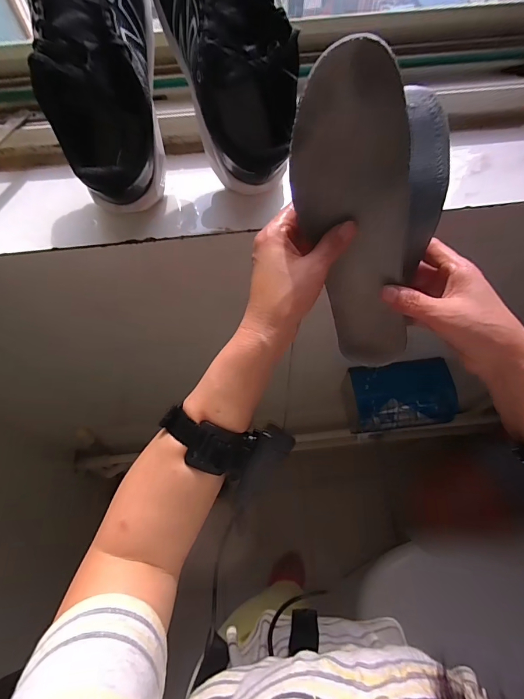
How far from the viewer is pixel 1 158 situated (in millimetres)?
470

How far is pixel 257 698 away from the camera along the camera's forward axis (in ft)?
0.739

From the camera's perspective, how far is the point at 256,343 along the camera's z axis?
0.935 ft

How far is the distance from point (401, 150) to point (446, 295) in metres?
0.119

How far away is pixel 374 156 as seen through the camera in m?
0.278

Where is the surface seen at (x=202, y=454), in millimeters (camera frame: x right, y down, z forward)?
(-46, 80, 285)

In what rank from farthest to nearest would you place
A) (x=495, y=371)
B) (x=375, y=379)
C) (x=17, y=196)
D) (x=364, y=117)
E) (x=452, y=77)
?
(x=375, y=379)
(x=452, y=77)
(x=17, y=196)
(x=495, y=371)
(x=364, y=117)

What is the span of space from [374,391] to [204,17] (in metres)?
0.635

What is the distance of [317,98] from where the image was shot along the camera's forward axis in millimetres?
259

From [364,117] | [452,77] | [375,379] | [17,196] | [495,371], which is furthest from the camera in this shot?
[375,379]

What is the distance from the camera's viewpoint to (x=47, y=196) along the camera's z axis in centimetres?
44.4

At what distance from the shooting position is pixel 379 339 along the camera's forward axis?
358mm

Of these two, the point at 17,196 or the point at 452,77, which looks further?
the point at 452,77

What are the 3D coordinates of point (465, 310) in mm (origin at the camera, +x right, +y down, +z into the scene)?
(157, -30, 286)

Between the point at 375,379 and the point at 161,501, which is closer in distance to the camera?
the point at 161,501

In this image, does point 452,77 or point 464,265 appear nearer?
point 464,265

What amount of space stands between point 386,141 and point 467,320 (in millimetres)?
146

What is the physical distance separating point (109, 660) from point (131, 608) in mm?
34

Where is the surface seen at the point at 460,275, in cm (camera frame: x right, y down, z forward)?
(16.4, -6.1, 30.5)

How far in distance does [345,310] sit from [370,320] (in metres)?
0.026

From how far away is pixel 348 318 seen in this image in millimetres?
353

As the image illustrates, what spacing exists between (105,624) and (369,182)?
13.89 inches

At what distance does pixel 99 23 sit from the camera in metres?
0.320
